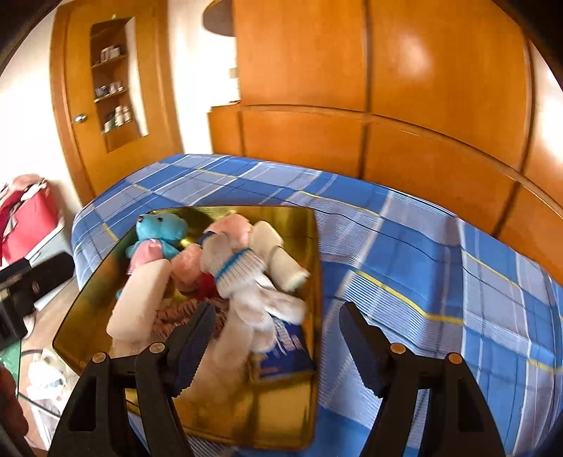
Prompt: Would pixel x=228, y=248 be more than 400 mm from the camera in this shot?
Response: no

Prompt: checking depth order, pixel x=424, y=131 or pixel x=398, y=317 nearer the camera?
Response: pixel x=398, y=317

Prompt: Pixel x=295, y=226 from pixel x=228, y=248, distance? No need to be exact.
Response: 140 mm

